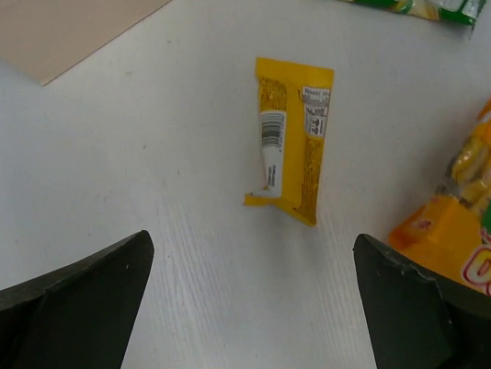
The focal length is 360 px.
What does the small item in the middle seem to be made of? Thin plastic or foil
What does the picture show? A small yellow packet lies on a pale surface between two black gripper fingers, with a shiny orange bag at the right, a green packet at the top right and a flat tan item at the top left.
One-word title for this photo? Packets
which closer to fingertip, the small flat yellow foil wrapper at (291, 140) or the puffy orange snack bag at (488, 224) The small flat yellow foil wrapper
